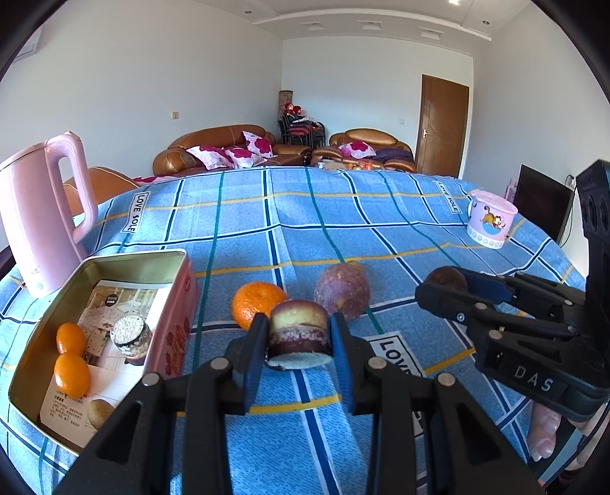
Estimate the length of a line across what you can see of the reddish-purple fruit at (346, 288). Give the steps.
True span ≈ 4.5 cm
Endpoints: (318, 277), (369, 298)
Span in pixels = sqrt((369 - 318)^2 + (298 - 277)^2) = 55 px
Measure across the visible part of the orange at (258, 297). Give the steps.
True span ≈ 4.2 cm
Endpoints: (235, 320), (273, 284)
Span in pixels = sqrt((273 - 235)^2 + (320 - 284)^2) = 52 px
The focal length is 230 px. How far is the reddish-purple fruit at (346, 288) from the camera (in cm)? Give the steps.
Distance = focal length * true span / span in pixels = 230 * 4.5 / 55 = 18.8 cm
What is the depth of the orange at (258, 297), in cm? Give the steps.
Distance = focal length * true span / span in pixels = 230 * 4.2 / 52 = 18.6 cm
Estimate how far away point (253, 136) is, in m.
2.821
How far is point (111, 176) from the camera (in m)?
0.821
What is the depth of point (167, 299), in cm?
14.9
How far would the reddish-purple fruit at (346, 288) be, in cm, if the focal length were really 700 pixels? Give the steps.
Distance = focal length * true span / span in pixels = 700 * 4.5 / 55 = 57.3 cm
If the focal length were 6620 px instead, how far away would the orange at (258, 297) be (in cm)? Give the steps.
Distance = focal length * true span / span in pixels = 6620 * 4.2 / 52 = 534.7 cm
